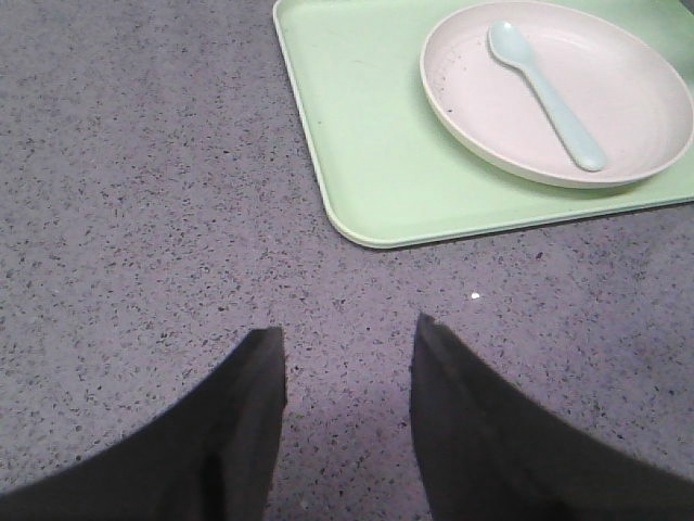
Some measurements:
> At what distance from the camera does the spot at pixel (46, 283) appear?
291 mm.
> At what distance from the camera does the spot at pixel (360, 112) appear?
388 mm.
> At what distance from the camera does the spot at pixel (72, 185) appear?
331 mm.
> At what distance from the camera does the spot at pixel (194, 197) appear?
333 mm.
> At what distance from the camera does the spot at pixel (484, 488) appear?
76 mm.
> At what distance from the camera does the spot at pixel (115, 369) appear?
267 mm.
